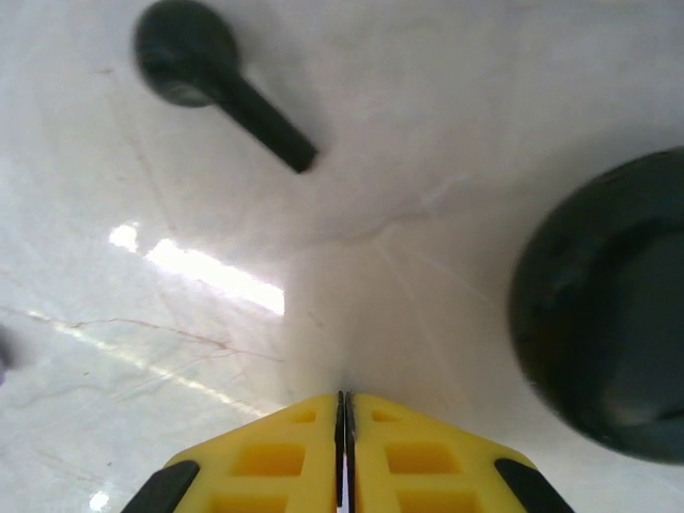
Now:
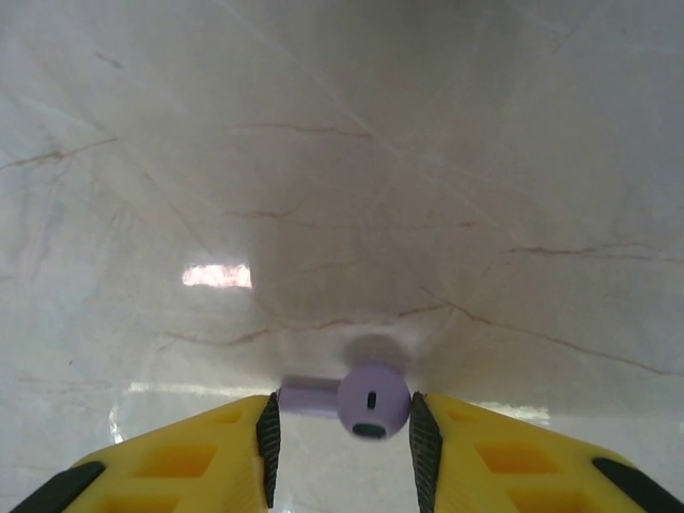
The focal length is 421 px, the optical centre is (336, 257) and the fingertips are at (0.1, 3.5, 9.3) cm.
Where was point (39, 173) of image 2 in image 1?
[193, 346]
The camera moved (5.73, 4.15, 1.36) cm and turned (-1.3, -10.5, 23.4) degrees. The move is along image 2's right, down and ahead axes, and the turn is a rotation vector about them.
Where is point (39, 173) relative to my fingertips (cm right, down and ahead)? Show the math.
Match in image 1: (193, 346)
Lens distortion: small
Without the rotation = (193, 346) rotated by (1.3, 10.5, -23.4) degrees = (316, 366)
Parallax in x = 316 - 39 = 277 px
Pixels from centre = 316 - 336 = -20 px
Depth = (focal length · move right - pixels from centre · move ahead) / parallax = (421 · 5.73 - (-20) · 1.36) / 277 = (2412.33 - (-27.2)) / 277 = 2439.53 / 277 = 8.8 cm
Right of the camera = (x - centre x) · depth / focal length = (39 - 336) · 8.8 / 421 = -6.2 cm
Down from the camera = (y - centre y) · depth / focal length = (173 - 257) · 8.8 / 421 = -1.8 cm
Offset = (right, down, depth) - fingertips = (-6.2, -1.8, 8.8) - (0.1, 3.5, 9.3) = (-6.3, -5.3, -0.5) cm
Between the fingers? no
